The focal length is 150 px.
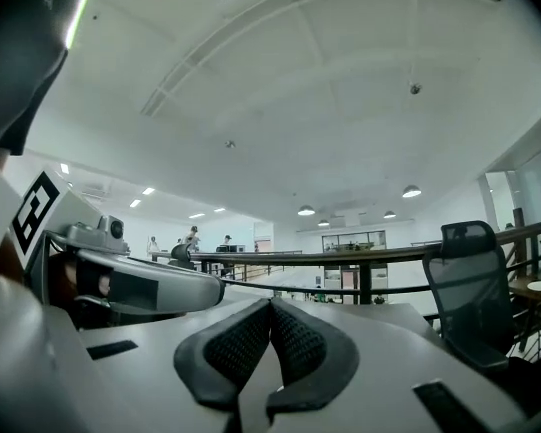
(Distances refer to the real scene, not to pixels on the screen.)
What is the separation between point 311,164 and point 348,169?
116.5 cm

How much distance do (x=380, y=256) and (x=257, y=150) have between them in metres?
3.417

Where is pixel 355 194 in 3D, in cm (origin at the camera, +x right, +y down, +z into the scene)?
(324.9, -86.7, 530.2)

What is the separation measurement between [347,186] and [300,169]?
1.954m

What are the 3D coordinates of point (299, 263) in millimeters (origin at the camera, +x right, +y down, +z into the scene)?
(186, 301, 928)

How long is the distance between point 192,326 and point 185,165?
3117mm

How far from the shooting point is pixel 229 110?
7.984 ft

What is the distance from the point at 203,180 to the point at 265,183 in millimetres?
1892

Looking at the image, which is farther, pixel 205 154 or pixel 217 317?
pixel 205 154

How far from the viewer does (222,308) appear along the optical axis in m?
0.714

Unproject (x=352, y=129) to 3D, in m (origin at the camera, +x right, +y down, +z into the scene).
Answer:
(1.770, -1.914, 2.804)

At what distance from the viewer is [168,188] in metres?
2.737

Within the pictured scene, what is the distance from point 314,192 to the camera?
17.277 feet

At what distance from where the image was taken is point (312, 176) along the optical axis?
4.421m

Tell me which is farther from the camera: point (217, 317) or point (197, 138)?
point (197, 138)

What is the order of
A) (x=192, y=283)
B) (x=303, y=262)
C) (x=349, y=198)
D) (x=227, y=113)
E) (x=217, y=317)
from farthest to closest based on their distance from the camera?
(x=349, y=198) > (x=227, y=113) > (x=303, y=262) > (x=217, y=317) > (x=192, y=283)

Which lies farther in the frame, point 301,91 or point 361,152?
point 361,152

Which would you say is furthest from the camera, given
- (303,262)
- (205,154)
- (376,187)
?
(376,187)

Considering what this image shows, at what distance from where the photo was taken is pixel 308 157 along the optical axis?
145.60 inches

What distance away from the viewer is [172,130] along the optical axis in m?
2.374

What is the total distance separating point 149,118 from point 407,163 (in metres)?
6.291

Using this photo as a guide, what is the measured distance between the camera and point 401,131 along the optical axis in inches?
100.00

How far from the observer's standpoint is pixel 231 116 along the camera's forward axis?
256.1cm
